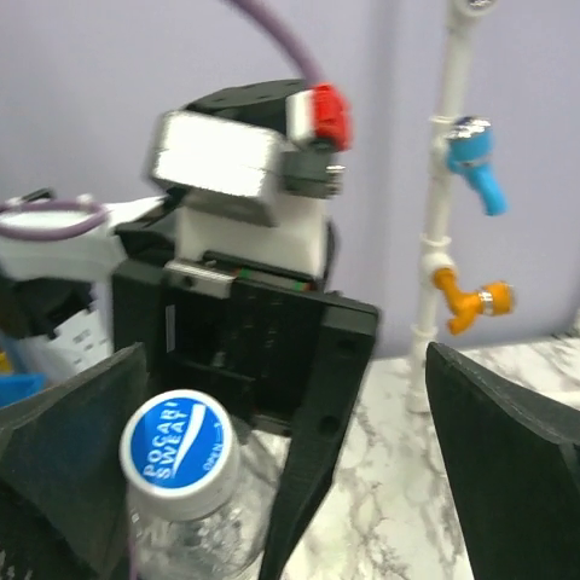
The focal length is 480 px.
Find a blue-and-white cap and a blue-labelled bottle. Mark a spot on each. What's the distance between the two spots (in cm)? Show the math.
Blue-and-white cap: pixel (180, 453), depth ≈ 12.3 cm
Blue-labelled bottle: pixel (201, 476), depth ≈ 12.0 cm
Offset across the image ≈ 0.8 cm
Depth offset = 12.3 − 12.0 = 0.3 cm
Straight-line distance = √(offset across the image² + depth offset²) = √(0.8² + 0.3²) = 0.9 cm
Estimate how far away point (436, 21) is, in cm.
60.4
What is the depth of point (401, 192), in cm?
73.4
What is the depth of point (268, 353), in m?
0.199
